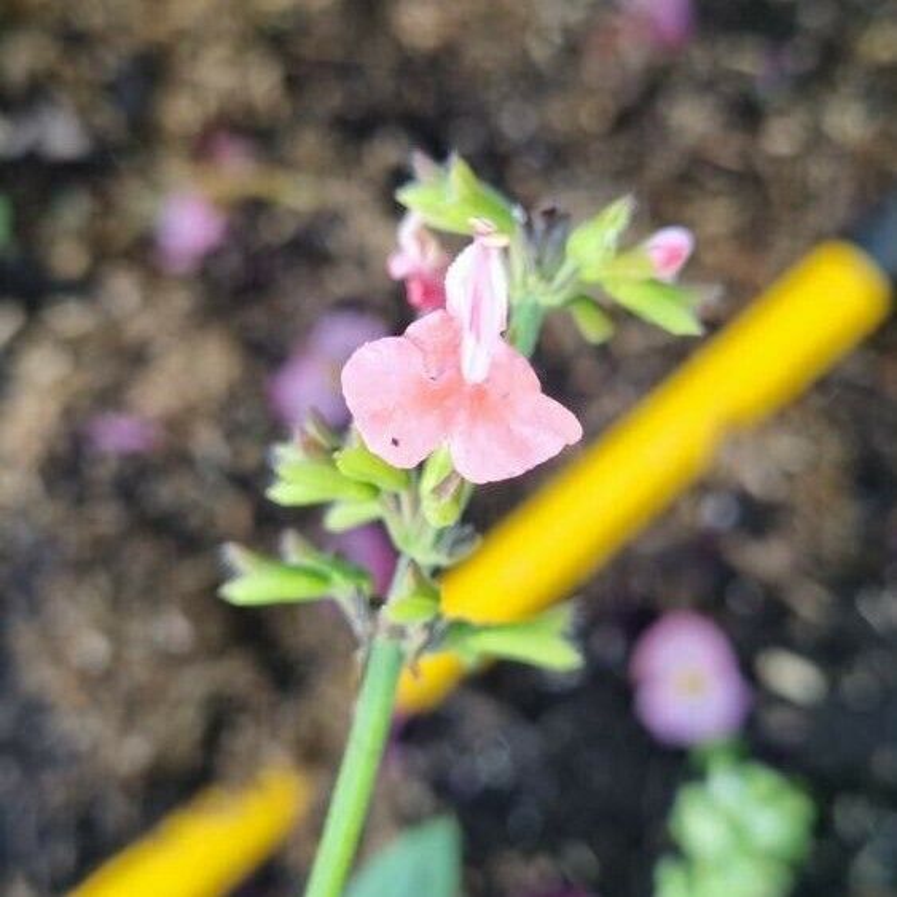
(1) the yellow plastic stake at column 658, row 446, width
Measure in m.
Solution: 0.014 meters wide.
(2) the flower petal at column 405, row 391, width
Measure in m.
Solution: roughly 0.010 meters
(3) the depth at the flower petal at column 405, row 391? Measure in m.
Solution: I'd say 0.217 meters.
